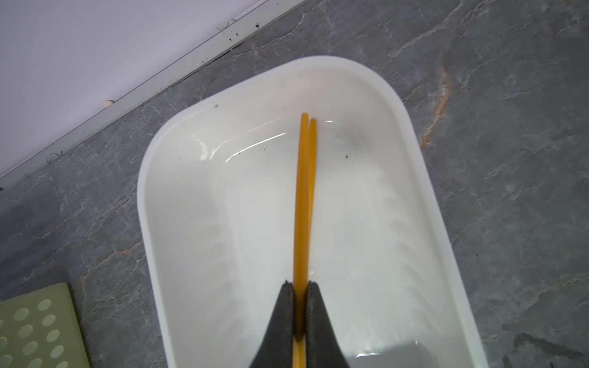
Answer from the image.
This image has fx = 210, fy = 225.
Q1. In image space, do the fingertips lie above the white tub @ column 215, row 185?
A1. No

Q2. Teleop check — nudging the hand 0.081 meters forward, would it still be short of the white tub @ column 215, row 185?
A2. Yes

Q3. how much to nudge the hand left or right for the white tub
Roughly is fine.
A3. Left by 0.07 meters

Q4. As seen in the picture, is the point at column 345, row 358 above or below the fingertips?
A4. Below

